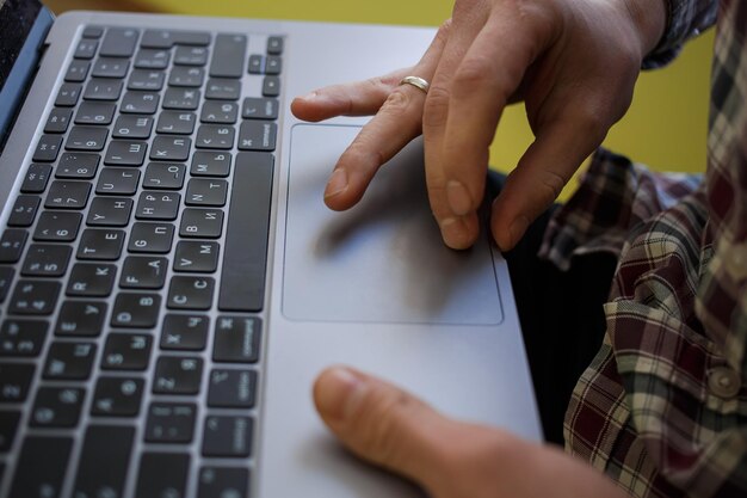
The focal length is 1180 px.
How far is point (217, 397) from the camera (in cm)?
41.9
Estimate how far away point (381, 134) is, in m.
0.50
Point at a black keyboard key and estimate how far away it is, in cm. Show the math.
Position in the image: (247, 234)
Edges: (240, 309), (255, 154)
Span in pixels = √((255 - 240)² + (309 - 154)²) = 156 px
Actual span ≈ 6.3 cm
Distance = focal length · actual span / span in pixels = 1180 · 6.3 / 156 = 47.7 cm
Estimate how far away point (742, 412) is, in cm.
46.4
